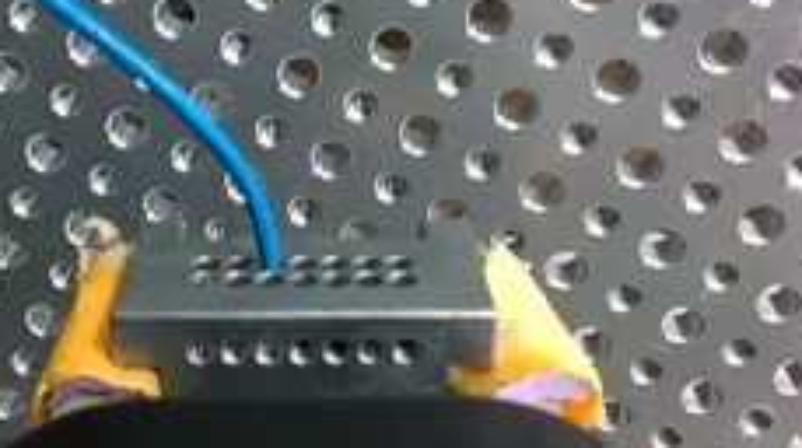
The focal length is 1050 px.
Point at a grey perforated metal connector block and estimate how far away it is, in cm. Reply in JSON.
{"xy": [355, 323], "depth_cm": 10.9}
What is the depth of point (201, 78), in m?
0.22
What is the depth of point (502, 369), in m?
0.11
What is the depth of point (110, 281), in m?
0.12
